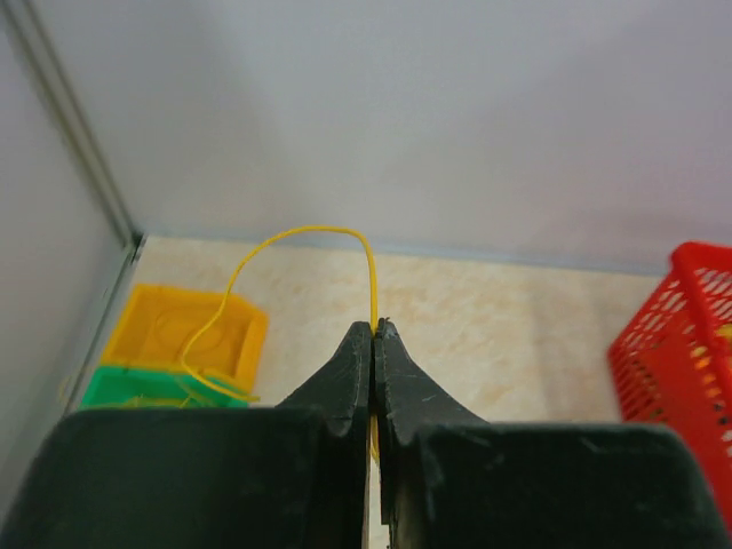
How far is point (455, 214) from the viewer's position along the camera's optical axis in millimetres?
742

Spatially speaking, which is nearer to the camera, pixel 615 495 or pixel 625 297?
pixel 615 495

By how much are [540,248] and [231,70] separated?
58.9cm

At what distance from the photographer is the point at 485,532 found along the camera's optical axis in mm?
29

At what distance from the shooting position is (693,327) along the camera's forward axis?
0.531m

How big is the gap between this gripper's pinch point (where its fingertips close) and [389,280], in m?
0.616

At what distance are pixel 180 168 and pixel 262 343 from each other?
0.947 ft

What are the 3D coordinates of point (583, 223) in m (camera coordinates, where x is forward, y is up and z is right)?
(0.762, 0.088, 0.363)

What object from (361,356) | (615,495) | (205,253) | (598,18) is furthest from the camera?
(205,253)

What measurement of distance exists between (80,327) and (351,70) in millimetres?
549

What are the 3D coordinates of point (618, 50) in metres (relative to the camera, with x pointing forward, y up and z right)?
(0.515, 0.261, 0.287)

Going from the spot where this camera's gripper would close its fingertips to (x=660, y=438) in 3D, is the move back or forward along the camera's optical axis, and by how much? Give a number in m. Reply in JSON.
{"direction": "back", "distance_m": 0.117}

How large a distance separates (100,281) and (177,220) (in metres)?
0.158

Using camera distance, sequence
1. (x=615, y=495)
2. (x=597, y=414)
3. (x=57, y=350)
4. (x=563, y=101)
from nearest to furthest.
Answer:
(x=615, y=495), (x=563, y=101), (x=57, y=350), (x=597, y=414)

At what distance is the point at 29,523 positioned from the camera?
1.16 inches

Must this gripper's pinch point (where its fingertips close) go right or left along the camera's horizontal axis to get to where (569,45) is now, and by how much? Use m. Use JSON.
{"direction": "right", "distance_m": 0.226}

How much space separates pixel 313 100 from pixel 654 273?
2.340 feet

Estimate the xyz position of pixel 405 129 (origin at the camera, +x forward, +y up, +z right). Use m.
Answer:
(0.607, 0.198, 0.046)

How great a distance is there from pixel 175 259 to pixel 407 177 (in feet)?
1.320

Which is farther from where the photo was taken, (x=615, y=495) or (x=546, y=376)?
(x=546, y=376)

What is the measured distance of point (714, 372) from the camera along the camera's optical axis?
0.474 m

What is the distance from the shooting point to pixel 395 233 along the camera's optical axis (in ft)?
2.571

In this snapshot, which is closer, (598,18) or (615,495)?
(615,495)

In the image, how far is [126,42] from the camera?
0.509 meters

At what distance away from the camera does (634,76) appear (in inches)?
21.25

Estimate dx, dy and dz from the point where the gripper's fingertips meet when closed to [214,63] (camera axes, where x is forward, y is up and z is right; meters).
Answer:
(0.380, 0.272, -0.189)

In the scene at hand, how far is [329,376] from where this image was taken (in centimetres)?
9.6
